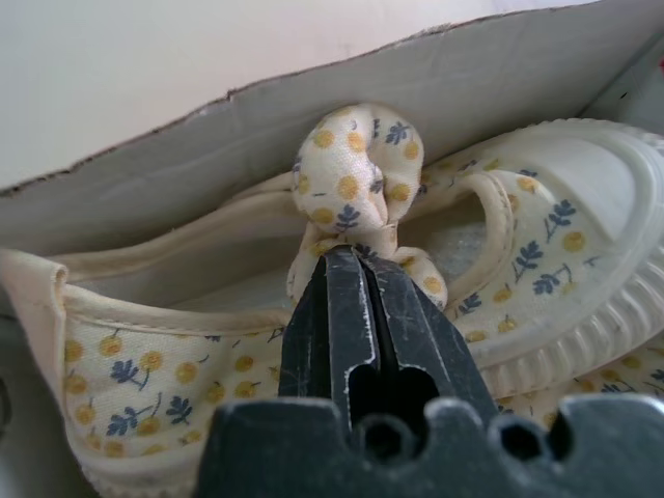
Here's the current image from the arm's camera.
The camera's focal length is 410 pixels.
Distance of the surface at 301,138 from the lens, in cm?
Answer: About 10.1 cm
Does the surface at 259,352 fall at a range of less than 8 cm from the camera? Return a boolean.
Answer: False
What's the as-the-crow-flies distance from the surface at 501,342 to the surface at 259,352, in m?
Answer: About 0.061 m
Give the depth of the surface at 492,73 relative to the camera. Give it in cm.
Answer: About 10.7 cm
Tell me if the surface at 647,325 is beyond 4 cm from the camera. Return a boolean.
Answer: True
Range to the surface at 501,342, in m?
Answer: About 0.098 m
